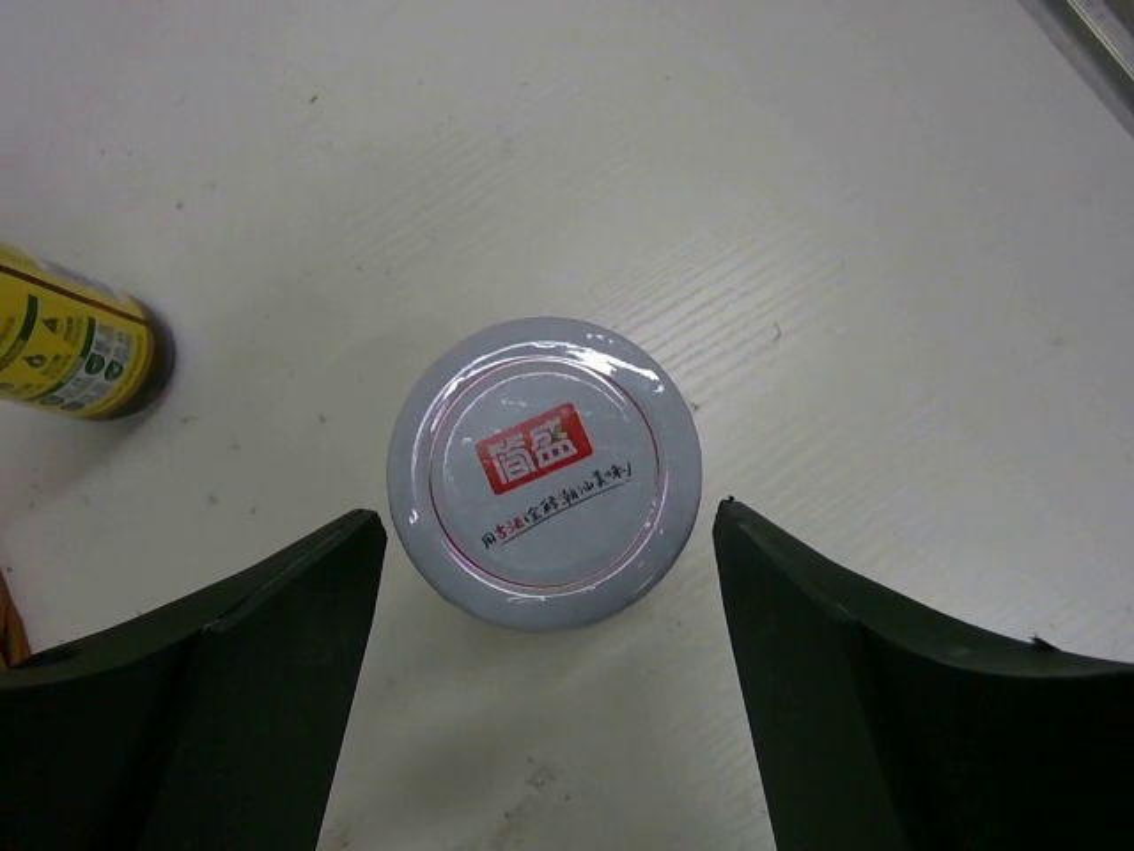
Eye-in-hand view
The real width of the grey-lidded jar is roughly 6.0 centimetres.
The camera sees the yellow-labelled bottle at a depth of 19.4 centimetres.
